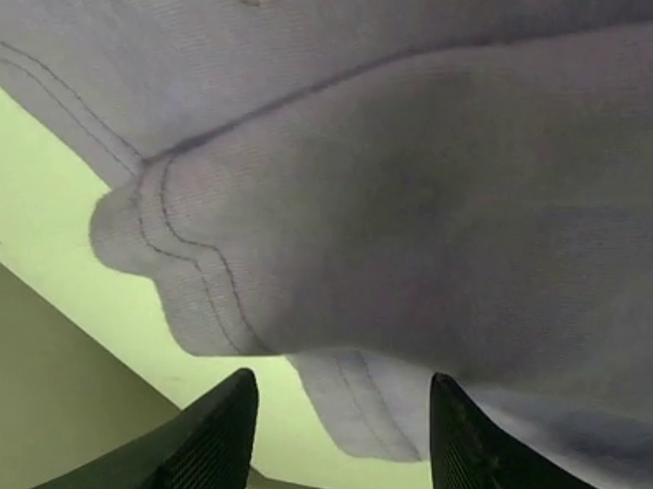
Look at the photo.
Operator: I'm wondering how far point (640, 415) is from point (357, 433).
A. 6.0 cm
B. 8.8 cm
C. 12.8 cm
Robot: B. 8.8 cm
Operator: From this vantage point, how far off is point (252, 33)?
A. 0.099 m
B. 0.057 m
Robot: A. 0.099 m
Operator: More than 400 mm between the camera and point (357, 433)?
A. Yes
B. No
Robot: B. No
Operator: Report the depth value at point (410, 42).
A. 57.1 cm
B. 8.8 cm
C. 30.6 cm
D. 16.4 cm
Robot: B. 8.8 cm
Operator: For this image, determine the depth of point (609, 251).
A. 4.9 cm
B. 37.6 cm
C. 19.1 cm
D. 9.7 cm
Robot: D. 9.7 cm
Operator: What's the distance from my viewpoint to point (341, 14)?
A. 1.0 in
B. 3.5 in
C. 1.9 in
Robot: B. 3.5 in
